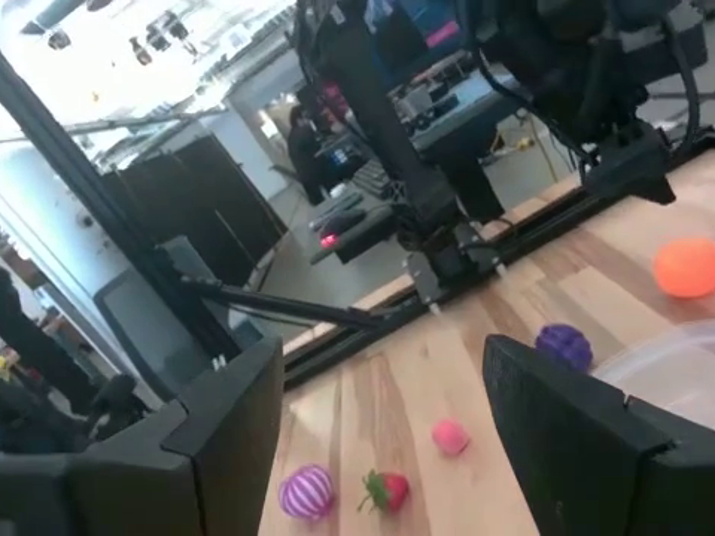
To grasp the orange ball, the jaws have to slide right.
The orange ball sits 42.5 cm from the camera.
